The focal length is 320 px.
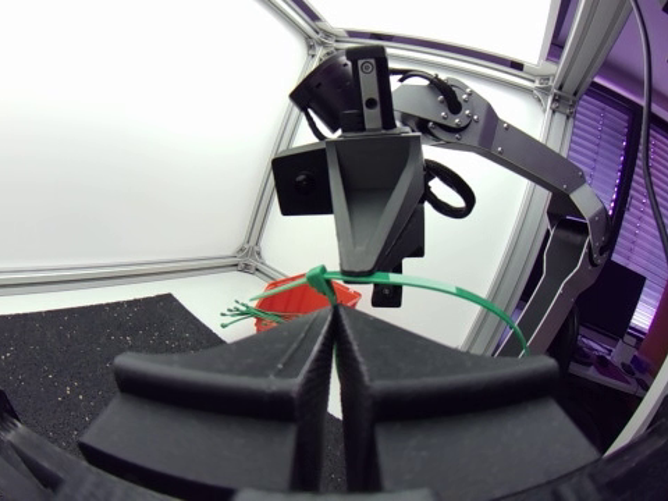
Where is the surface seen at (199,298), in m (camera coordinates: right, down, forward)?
(-0.318, 0.118, 0.697)

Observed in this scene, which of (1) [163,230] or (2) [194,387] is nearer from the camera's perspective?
(2) [194,387]

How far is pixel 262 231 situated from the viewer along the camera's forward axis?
993 mm

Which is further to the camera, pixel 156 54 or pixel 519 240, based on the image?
pixel 519 240

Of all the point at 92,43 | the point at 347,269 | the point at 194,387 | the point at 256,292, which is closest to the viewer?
the point at 194,387

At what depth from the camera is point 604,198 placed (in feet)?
5.843

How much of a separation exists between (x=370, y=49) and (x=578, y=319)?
34.89 inches

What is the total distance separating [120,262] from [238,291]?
325 millimetres

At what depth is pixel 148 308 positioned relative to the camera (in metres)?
0.542

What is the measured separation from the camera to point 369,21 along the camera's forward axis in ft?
2.181

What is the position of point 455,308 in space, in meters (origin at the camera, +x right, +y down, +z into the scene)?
(0.310, 0.151, 0.756)

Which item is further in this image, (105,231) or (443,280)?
(443,280)

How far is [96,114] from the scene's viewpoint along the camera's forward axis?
0.431m

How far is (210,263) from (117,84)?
54.4 cm

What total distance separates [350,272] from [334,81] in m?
0.179

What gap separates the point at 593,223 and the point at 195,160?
800 mm

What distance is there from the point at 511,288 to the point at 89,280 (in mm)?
940

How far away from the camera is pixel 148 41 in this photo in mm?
442

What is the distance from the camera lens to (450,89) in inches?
8.53

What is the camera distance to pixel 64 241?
469mm

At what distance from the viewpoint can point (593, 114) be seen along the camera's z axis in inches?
68.61

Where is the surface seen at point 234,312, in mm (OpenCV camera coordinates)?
(-174, 110, 528)

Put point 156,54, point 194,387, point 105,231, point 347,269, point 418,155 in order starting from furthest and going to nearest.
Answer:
point 105,231 → point 156,54 → point 418,155 → point 347,269 → point 194,387
